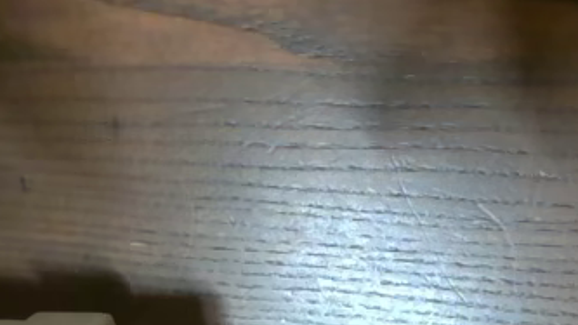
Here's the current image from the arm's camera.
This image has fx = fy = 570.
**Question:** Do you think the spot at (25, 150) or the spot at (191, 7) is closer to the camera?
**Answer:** the spot at (191, 7)

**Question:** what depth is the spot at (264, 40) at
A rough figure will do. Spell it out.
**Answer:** five inches

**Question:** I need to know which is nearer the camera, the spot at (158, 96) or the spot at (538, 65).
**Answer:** the spot at (538, 65)

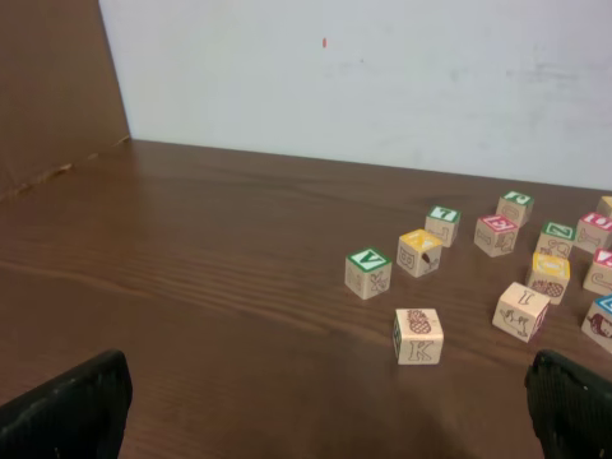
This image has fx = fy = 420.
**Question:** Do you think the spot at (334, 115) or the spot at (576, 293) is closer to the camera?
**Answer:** the spot at (576, 293)

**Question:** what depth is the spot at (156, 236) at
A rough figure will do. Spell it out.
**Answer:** eighteen inches

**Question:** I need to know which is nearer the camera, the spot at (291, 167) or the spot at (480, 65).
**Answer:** the spot at (480, 65)

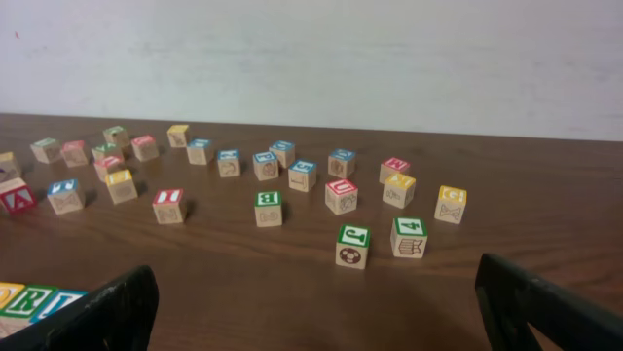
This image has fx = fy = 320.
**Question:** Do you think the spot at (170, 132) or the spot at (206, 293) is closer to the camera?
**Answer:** the spot at (206, 293)

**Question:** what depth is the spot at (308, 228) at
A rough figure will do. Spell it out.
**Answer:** fifteen inches

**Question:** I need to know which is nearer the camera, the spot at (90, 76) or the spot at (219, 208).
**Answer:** the spot at (219, 208)

